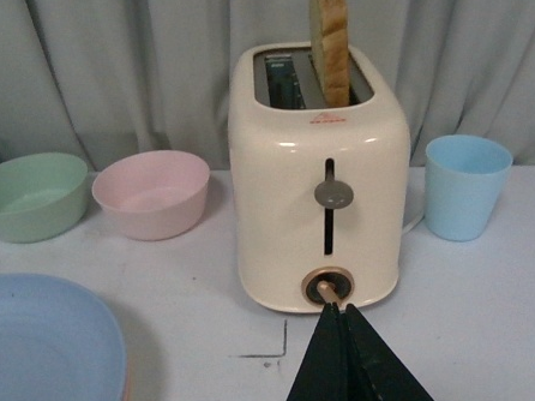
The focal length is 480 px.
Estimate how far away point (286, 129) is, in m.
0.31
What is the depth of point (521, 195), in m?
0.53
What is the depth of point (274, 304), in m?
0.37
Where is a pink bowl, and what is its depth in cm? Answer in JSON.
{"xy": [151, 193], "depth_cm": 53.3}
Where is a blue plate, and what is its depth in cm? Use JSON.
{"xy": [12, 359], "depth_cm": 35.0}
